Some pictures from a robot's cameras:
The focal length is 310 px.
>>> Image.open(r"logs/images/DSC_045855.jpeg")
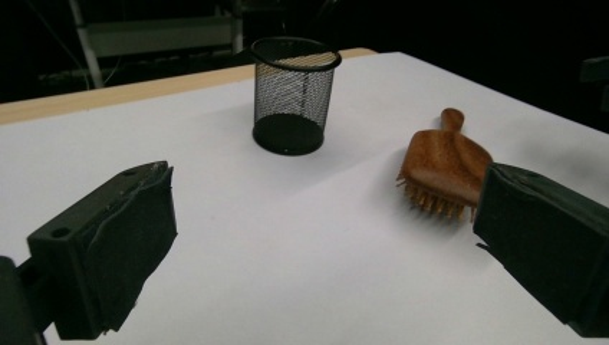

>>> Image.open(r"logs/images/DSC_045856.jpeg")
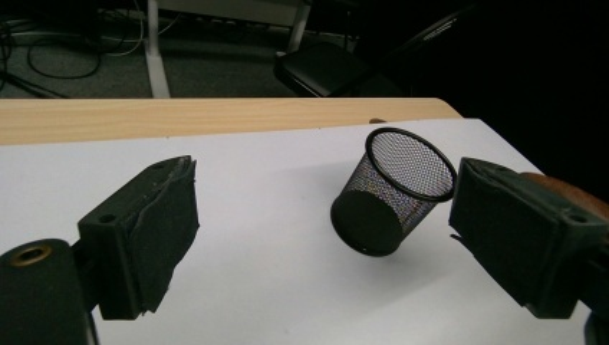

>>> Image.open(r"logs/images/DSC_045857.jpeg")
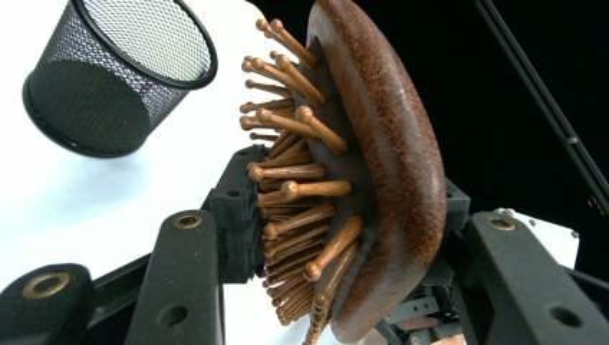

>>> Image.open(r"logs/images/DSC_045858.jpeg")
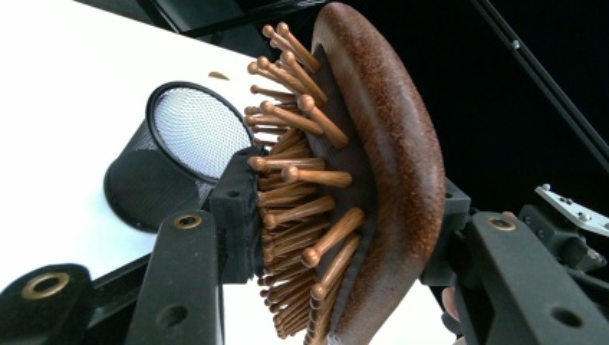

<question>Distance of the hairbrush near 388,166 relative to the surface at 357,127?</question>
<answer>1.4 centimeters.</answer>
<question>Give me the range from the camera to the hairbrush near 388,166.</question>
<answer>6.5 centimeters.</answer>
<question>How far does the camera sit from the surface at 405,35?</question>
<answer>117.6 centimeters.</answer>
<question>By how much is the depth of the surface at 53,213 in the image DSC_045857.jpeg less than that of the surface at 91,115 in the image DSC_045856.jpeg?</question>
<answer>16.7 centimeters.</answer>
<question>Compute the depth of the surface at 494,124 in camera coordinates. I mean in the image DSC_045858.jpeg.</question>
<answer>102.3 centimeters.</answer>
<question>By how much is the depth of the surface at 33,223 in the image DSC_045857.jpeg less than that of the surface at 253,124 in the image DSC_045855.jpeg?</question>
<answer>20.0 centimeters.</answer>
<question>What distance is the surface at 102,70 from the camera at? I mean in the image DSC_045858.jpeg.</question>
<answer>31.2 centimeters.</answer>
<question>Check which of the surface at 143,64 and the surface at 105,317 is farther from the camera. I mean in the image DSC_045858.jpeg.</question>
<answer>The surface at 143,64.</answer>
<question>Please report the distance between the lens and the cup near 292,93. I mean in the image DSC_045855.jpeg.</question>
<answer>29.3 centimeters.</answer>
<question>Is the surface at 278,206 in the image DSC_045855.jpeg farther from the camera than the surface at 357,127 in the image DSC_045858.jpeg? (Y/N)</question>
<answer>Y.</answer>
